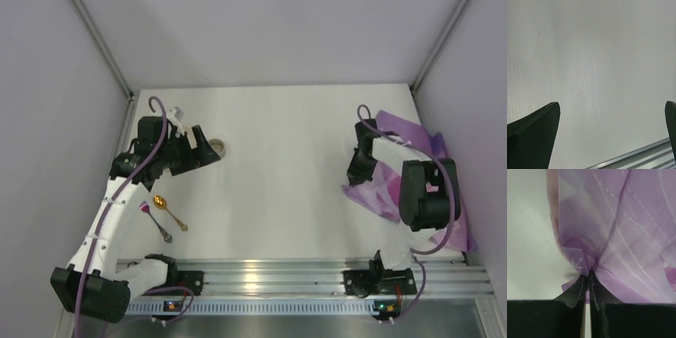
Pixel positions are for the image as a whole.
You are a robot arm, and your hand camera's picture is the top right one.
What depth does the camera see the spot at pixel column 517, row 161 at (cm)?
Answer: 8.9 centimetres.
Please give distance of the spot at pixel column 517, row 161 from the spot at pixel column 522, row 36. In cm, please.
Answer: 26.4 centimetres.
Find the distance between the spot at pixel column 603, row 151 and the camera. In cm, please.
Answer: 42.0 centimetres.
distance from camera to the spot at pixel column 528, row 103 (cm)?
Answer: 33.8 centimetres.
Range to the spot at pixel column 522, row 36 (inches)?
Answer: 12.5 inches.
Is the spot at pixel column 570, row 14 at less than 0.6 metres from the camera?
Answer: Yes.
